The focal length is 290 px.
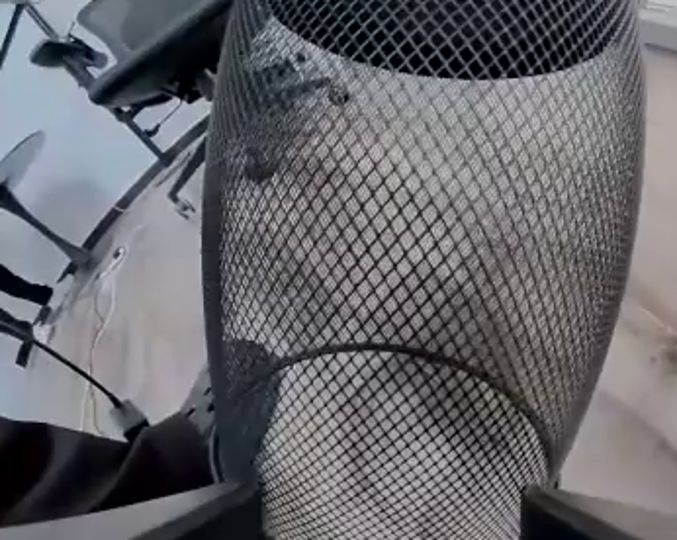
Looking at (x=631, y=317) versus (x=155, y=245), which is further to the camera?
(x=155, y=245)

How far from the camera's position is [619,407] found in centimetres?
16.4

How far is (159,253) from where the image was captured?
2.938ft

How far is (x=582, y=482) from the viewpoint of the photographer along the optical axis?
0.145 metres

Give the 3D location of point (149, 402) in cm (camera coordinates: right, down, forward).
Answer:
(-36.2, 22.4, 48.2)

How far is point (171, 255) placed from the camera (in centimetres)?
82.5

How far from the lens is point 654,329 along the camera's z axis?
18.4cm

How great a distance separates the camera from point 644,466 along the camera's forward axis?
4.86 inches

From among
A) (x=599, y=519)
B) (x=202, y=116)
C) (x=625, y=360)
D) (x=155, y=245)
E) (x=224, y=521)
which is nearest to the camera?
(x=599, y=519)

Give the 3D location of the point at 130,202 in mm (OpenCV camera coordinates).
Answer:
(-1348, -487, 1829)

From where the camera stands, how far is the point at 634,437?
0.143 meters

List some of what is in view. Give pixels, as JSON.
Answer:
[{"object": "ring", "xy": [402, 462]}]

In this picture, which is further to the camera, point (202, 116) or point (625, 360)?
point (202, 116)

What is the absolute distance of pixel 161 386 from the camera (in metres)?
0.489

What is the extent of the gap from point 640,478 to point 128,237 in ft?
5.601

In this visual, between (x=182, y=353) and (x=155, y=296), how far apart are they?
29.1cm

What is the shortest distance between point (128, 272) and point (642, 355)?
1291 millimetres

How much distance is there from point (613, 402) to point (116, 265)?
1.411m
